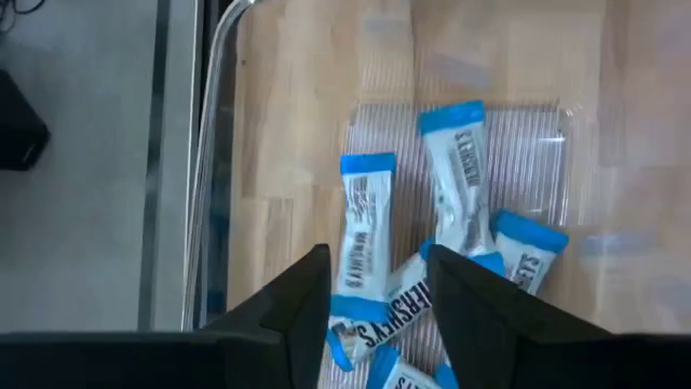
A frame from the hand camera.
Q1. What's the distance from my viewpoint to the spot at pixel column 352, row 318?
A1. about 0.19 meters

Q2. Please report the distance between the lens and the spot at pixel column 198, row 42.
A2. about 0.25 meters

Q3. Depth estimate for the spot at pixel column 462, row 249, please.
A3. about 0.17 meters

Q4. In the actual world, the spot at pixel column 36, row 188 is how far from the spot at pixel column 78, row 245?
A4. about 0.45 meters

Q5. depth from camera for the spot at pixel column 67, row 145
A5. about 1.72 meters

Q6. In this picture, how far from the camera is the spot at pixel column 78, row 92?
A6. about 1.70 meters

